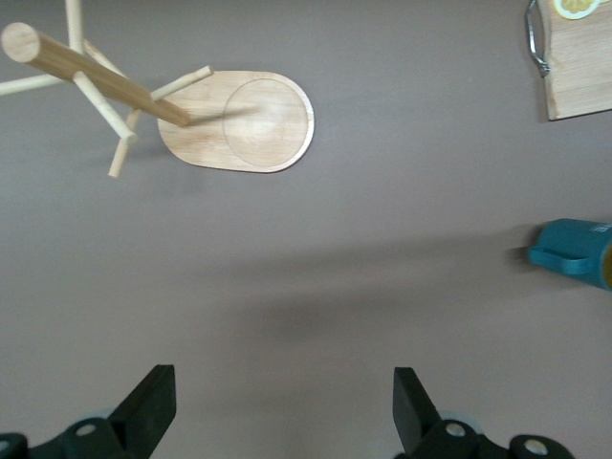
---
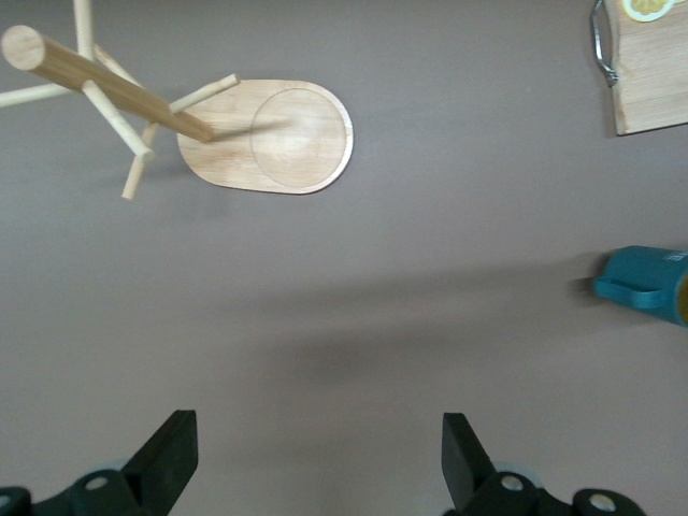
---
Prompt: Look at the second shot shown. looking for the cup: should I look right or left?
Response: right

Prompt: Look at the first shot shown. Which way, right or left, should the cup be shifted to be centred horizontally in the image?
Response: left

